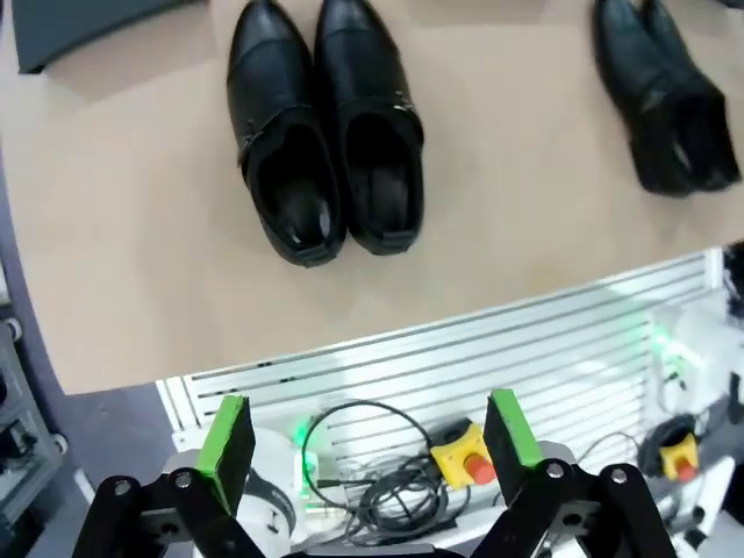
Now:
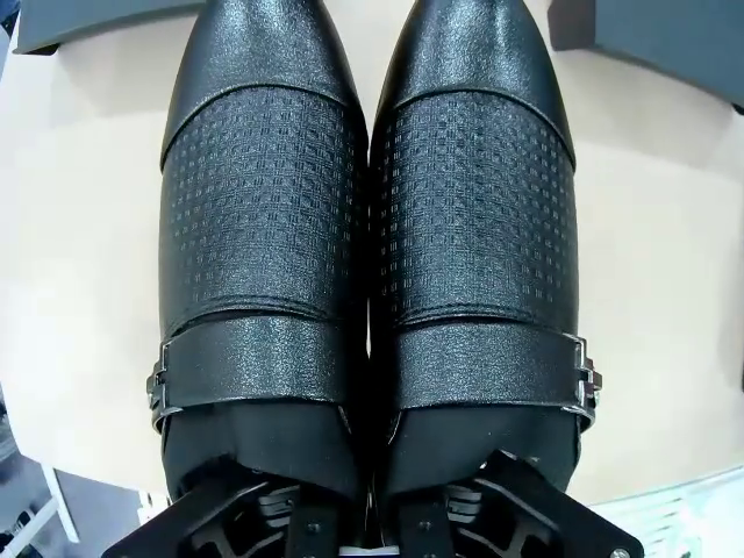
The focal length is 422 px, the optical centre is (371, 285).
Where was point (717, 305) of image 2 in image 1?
[585, 126]
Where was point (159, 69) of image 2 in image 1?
[129, 61]
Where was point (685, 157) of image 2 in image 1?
[520, 24]
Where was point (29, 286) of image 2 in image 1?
[57, 242]
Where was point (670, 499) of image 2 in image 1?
[633, 327]
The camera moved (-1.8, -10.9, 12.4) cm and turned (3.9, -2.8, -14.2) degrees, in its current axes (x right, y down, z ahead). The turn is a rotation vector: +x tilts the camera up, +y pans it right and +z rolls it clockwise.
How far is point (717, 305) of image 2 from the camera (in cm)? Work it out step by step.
In image 1: (585, 126)
Lens distortion: too large to triangulate
Depth by eye ≈ 30.6 cm
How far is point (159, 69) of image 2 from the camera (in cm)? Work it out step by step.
In image 1: (129, 61)
Lens distortion: too large to triangulate
Depth by eye ≈ 26.8 cm
